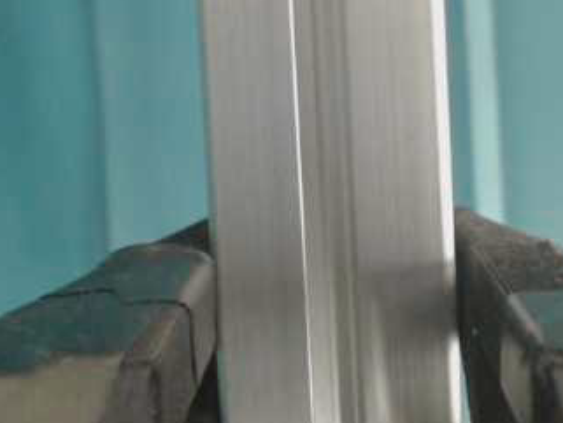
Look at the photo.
(1) Depth ordering question: the spot at [39, 34] in front of the spot at [360, 404] relative to the camera?
Solution: no
(2) Let me know whether the spot at [69, 195] is farther from the camera than 0.25 m.
Solution: yes
(3) Compare the spot at [542, 141] with the spot at [358, 265]: which one is closer to the camera?
Solution: the spot at [358, 265]
(4) farther from camera: the spot at [390, 136] than the spot at [107, 79]?
Solution: no
(5) Checking: how far is the spot at [39, 34] from the spot at [360, 404]? (Unit: meters)
Solution: 0.453 m
